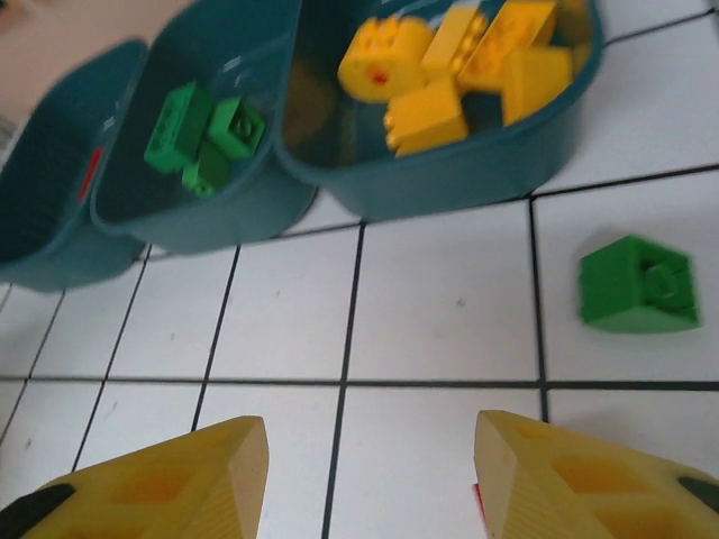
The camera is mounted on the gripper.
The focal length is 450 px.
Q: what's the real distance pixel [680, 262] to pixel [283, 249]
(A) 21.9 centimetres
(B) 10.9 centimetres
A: (A) 21.9 centimetres
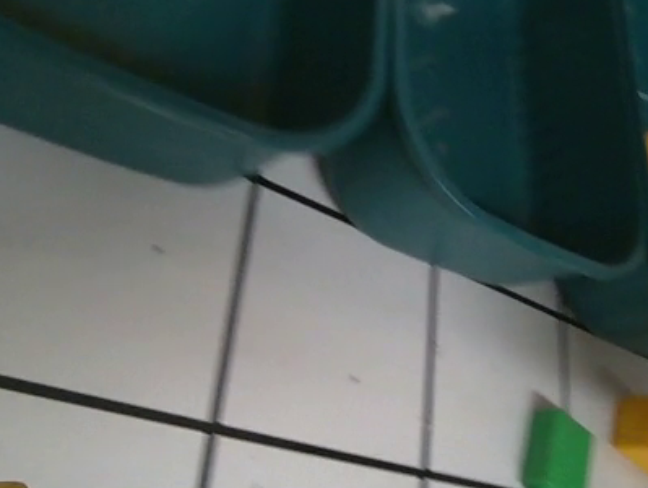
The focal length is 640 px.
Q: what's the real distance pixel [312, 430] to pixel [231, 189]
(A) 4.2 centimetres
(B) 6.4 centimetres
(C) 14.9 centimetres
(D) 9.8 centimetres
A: (D) 9.8 centimetres
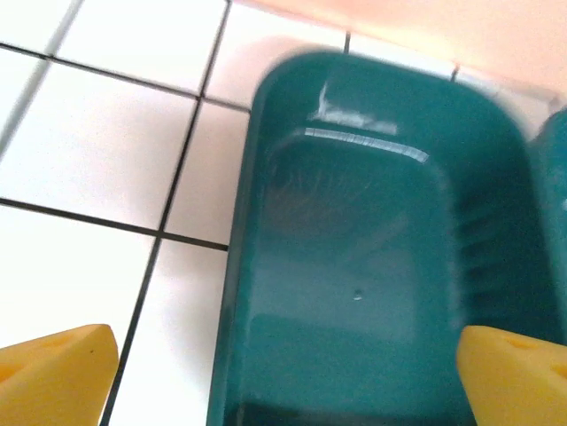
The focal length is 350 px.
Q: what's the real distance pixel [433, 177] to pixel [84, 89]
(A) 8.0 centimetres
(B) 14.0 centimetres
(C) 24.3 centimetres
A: (C) 24.3 centimetres
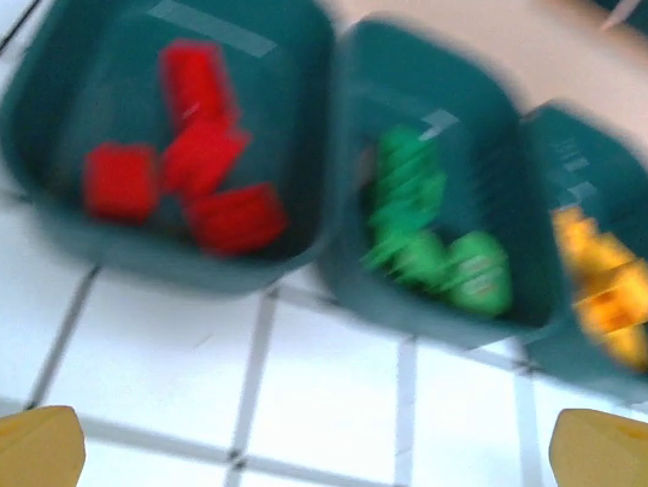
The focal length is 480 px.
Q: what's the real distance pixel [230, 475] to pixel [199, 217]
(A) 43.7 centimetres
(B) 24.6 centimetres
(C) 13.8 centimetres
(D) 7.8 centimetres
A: (C) 13.8 centimetres
